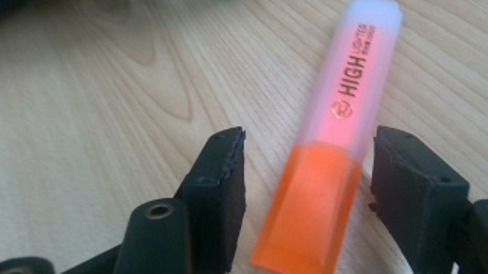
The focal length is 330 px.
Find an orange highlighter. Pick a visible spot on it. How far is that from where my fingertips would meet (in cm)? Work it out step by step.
Where the fingertips would meet: at (307, 152), depth ≈ 11.2 cm
Orange highlighter: at (296, 251), depth ≈ 9.5 cm
Ahead = object depth - fingertip depth = 9.5 - 11.2 = -1.7 cm
Right of the fingertips ≈ -0.4 cm
Down from the fingertips ≈ 2.8 cm
Distance = √(ahead² + right² + down²) = √((-1.7)² + (-0.4)² + 2.8²) = 3.3 cm
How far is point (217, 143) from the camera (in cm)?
8.8
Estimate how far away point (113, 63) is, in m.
0.155
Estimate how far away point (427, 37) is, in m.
0.148
